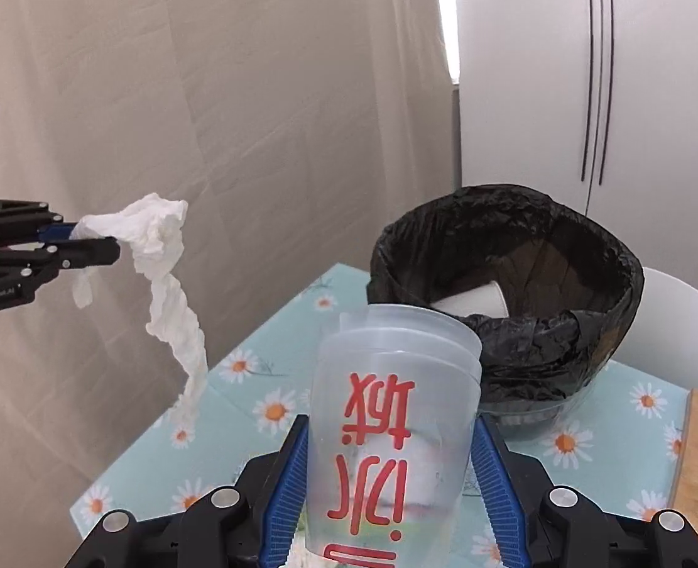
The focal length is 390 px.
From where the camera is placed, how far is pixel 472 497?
0.318 m

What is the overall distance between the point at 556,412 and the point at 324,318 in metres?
0.358

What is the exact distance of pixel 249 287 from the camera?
81.3cm

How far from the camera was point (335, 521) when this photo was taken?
0.085 meters

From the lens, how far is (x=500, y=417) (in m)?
0.298

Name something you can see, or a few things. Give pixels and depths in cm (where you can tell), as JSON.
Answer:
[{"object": "clear cup", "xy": [390, 412]}, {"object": "bin liner", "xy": [515, 261], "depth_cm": 45.0}]

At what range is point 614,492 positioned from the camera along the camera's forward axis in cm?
27.6

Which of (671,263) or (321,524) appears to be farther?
(671,263)

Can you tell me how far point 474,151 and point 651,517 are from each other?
1.320 m

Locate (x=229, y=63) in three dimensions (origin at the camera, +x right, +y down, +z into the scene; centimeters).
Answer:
(-23.0, -41.3, 61.3)

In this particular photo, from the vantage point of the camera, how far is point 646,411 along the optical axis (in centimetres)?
33.7

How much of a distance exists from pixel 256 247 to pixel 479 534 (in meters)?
0.675

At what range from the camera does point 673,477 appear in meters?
0.262

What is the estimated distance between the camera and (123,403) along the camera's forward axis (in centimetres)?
62.2

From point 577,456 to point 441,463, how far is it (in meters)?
0.340

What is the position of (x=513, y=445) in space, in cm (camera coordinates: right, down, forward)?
(17.0, 16.5, 35.0)

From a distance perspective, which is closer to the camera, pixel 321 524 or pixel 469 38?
pixel 321 524

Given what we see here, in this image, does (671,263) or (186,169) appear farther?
(671,263)
